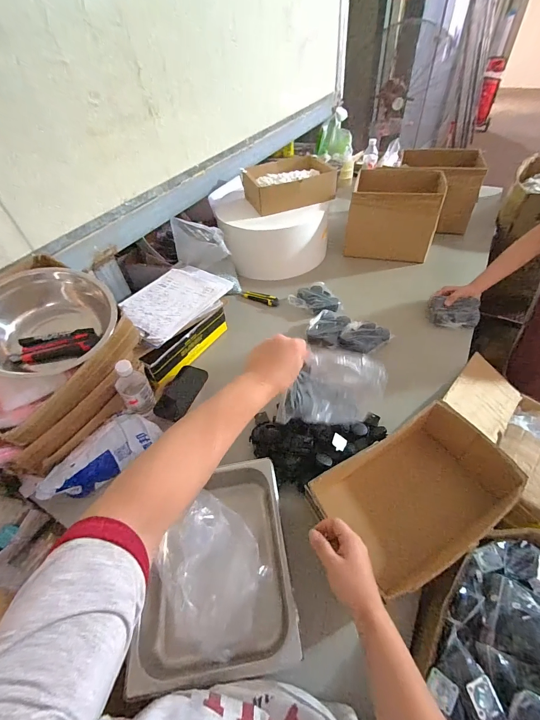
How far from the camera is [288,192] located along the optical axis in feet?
3.65

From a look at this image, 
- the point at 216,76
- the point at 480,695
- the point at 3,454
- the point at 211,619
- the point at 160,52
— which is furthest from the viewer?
the point at 216,76

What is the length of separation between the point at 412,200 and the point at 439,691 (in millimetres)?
1233

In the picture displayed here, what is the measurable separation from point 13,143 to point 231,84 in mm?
812

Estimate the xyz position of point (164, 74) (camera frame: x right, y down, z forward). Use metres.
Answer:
(-0.294, -0.798, 0.887)

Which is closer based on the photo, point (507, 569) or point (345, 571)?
point (345, 571)

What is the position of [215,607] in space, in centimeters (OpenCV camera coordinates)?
(-8.9, 40.7, 52.1)

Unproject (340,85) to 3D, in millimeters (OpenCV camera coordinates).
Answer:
(400, -1556, 1797)

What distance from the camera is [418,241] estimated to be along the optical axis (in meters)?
1.15

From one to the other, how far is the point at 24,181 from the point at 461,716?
118.4 cm

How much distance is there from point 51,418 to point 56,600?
46.1cm

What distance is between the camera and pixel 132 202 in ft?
2.99

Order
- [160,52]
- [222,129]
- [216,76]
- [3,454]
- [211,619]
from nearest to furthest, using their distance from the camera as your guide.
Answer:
[211,619], [3,454], [160,52], [216,76], [222,129]

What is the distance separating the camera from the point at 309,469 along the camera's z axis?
0.69m

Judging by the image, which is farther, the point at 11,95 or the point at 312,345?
the point at 312,345

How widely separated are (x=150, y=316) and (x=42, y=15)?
62.3 cm

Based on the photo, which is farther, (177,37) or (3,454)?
(177,37)

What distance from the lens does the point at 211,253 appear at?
3.610 feet

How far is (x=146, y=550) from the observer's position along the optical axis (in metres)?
0.29

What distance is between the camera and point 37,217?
0.73 metres

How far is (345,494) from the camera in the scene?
2.077 ft

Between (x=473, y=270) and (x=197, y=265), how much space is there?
3.214ft

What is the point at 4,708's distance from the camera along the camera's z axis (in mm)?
179
